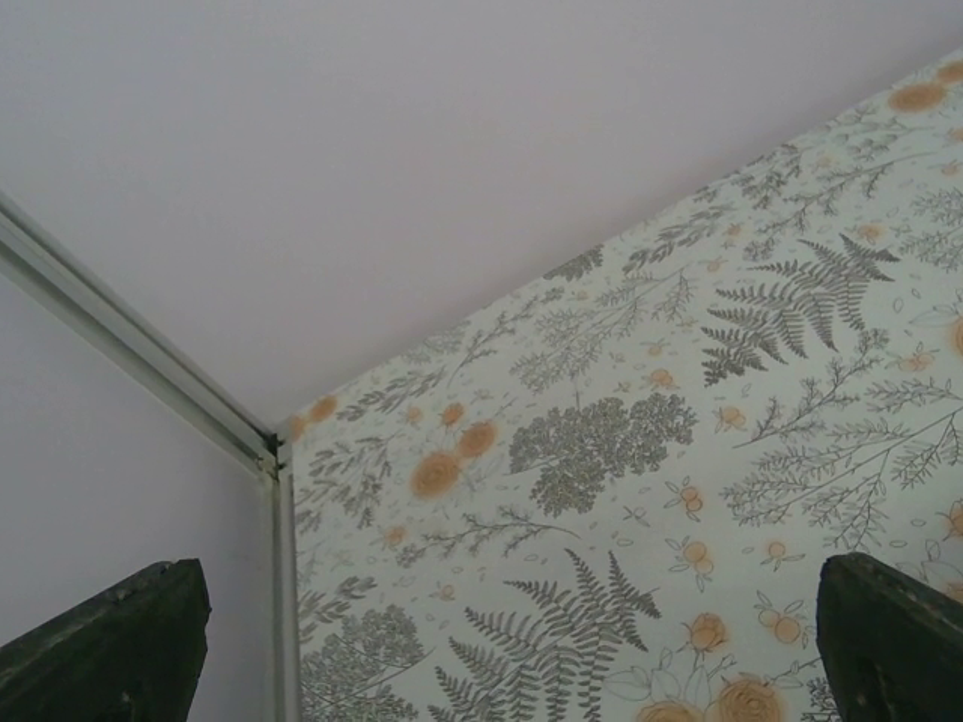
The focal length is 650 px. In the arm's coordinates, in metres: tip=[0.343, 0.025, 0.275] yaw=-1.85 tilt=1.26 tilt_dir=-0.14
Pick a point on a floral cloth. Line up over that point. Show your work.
Floral cloth: at (805, 379)
Where the gripper would land: below the image
Offset right in the image ≈ 0.088 m
Offset up in the image ≈ 0.237 m
Image right, in the arm's axes = (cos(yaw), sin(yaw)) = (cos(-1.85), sin(-1.85)) = (-0.276, -0.961)
Image up, in the arm's axes = (-sin(yaw), cos(yaw)) = (0.961, -0.276)
Move = offset right × image right + offset up × image up = 0.088 × (-0.276, -0.961) + 0.237 × (0.961, -0.276) = (0.203, -0.150) m
Goal = tip + move = (0.343, 0.025) + (0.203, -0.150) = (0.546, -0.125) m
Length of the move = √(0.203² + (-0.150)²) = 0.252 m
Already lined up (within 0.02 m)? 0.252 ≥ 0.02, so no
